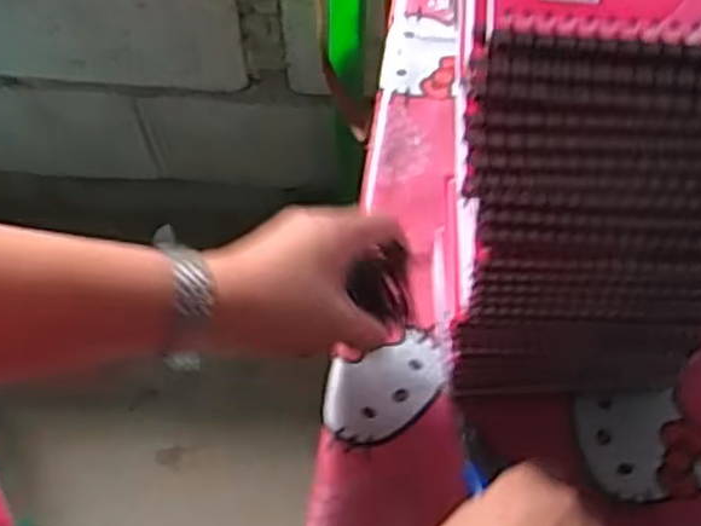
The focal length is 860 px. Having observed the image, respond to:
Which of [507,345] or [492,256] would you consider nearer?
[492,256]

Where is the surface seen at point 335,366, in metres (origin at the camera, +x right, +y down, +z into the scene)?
(-0.009, 0.061, 0.513)

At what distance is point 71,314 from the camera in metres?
0.39

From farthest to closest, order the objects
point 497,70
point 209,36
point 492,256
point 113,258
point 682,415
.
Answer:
1. point 209,36
2. point 682,415
3. point 113,258
4. point 492,256
5. point 497,70

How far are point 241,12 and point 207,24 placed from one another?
0.174 feet

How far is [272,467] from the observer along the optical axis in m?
1.21

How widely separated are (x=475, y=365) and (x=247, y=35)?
0.69 m

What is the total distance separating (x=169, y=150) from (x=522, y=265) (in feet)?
2.97

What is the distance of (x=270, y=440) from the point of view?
1.23 metres

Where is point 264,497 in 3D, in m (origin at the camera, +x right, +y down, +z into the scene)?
(-0.117, 0.318, 1.195)

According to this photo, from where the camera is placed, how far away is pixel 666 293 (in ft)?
1.26

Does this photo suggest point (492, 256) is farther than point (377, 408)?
No

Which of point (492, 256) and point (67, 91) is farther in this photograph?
point (67, 91)

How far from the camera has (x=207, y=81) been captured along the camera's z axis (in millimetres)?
1108

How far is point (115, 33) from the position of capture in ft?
3.49

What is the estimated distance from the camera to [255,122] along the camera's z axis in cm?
114.5

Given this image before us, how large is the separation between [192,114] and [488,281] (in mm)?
844

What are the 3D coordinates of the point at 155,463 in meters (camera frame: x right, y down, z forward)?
(-0.270, 0.277, 1.221)

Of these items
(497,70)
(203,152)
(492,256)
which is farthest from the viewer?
(203,152)

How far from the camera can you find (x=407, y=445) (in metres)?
0.49

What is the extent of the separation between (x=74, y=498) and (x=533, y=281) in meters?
0.99

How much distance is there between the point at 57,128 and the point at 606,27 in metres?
1.06

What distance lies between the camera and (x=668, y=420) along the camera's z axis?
19.32 inches
